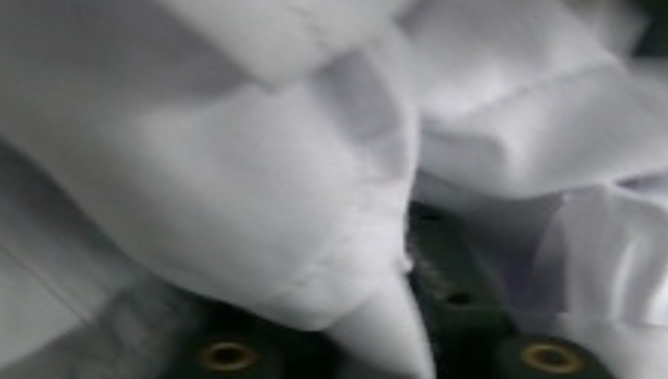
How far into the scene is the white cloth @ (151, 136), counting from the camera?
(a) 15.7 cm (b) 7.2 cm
b
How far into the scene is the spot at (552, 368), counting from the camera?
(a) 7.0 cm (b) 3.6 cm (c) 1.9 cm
a
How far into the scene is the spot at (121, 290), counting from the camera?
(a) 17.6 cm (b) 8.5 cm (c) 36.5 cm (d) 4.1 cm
b
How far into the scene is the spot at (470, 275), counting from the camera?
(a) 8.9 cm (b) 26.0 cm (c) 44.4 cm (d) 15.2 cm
a
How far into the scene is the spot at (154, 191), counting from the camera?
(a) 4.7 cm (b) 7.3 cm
b
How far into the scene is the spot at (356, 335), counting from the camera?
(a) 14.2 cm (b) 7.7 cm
b
